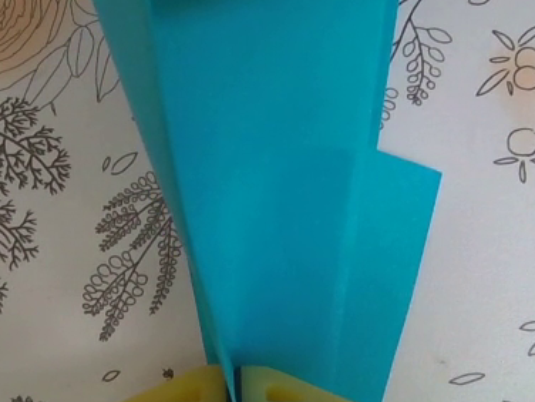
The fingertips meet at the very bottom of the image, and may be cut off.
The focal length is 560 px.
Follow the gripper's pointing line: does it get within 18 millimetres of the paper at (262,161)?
Nope
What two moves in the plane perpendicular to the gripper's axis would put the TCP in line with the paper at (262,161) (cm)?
0.5 centimetres right and 3.5 centimetres up
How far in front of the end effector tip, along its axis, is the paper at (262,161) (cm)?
Approx. 1.7 centimetres
